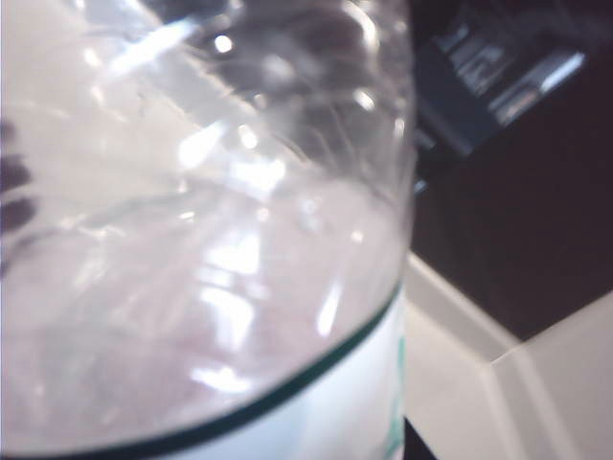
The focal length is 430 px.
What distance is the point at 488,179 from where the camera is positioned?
49.0 centimetres

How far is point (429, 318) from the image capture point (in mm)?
574

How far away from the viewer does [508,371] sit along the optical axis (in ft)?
1.890

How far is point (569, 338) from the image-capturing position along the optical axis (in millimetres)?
556

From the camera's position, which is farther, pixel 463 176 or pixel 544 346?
pixel 544 346

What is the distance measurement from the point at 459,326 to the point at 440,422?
168 millimetres

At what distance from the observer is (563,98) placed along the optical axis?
44.3 cm

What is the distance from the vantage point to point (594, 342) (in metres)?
0.527

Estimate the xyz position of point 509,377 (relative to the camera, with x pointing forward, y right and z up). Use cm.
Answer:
(56.8, 25.6, -19.3)

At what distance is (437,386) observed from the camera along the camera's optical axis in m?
0.482

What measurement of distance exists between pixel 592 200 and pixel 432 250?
182mm

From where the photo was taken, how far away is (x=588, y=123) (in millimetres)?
450

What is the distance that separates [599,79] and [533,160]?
9.6 cm

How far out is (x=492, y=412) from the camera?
21.19 inches

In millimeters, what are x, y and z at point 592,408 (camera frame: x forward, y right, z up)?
(479, 308, -198)

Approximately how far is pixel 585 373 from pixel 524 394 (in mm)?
73

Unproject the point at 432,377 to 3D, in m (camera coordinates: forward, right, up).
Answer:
(0.488, 0.134, -0.166)

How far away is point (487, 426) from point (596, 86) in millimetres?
382

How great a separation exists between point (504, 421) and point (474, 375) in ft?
0.204
